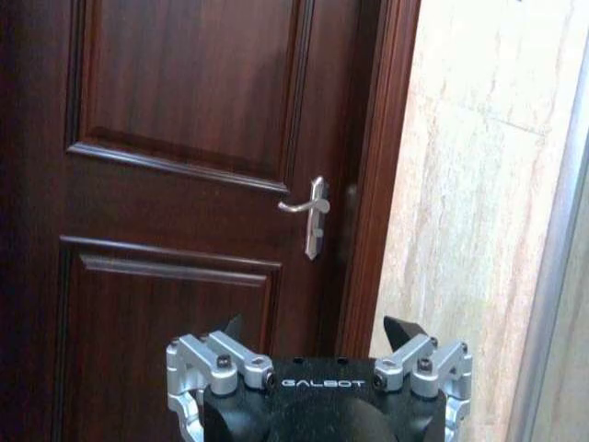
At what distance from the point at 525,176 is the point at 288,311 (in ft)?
2.019

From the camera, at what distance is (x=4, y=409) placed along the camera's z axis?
585 millimetres

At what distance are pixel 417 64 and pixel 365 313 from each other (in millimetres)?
398

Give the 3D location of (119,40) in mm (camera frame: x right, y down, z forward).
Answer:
(-338, -258, 551)

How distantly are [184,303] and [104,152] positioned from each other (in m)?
0.276

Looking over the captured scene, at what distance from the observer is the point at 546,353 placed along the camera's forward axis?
736mm

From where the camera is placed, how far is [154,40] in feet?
1.846

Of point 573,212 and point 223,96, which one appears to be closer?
point 223,96

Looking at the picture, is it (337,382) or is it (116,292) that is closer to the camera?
(337,382)

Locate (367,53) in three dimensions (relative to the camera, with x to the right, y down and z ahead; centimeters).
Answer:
(14.1, -26.9, 62.6)

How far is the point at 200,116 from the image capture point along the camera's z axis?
1.985ft

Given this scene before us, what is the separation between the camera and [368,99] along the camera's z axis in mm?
607

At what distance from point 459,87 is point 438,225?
0.227 metres

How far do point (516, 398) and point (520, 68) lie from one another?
616 millimetres

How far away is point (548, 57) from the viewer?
27.33 inches

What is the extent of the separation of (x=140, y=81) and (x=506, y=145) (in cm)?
79.8

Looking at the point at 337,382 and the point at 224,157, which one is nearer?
the point at 337,382

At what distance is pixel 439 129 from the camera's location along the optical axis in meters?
0.639

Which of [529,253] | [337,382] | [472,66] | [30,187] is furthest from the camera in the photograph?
[529,253]

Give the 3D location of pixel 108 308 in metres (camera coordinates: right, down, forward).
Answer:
(-0.397, 0.130, 0.611)

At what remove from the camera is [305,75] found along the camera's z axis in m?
0.642

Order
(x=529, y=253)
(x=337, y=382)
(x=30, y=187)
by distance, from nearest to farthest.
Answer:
1. (x=337, y=382)
2. (x=30, y=187)
3. (x=529, y=253)

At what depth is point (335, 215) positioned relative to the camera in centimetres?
68.5
